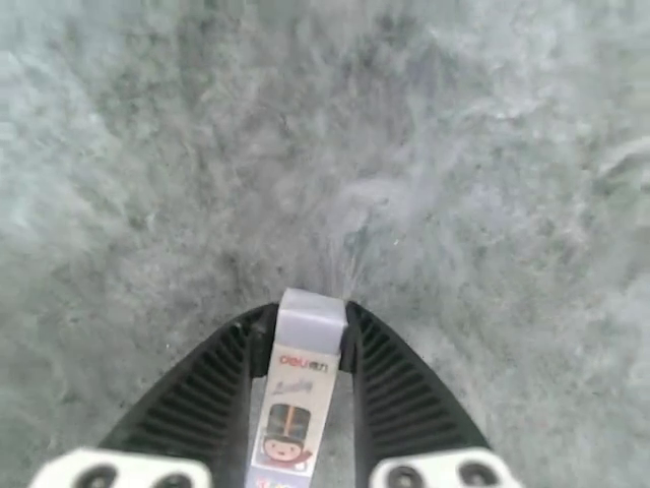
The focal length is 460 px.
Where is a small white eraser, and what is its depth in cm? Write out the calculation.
Pixel: (302, 370)
Edge pixels: (266, 387), (330, 399)
Size in pixels = √((330 − 266)² + (399 − 387)²) = 65 px
Physical size ≈ 1.7 cm
Distance from the camera = focal length × physical size ÷ size in pixels = 460 × 1.7 ÷ 65 = 12.0 cm
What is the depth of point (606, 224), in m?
0.147
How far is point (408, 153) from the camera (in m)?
0.141
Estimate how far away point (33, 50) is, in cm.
13.4
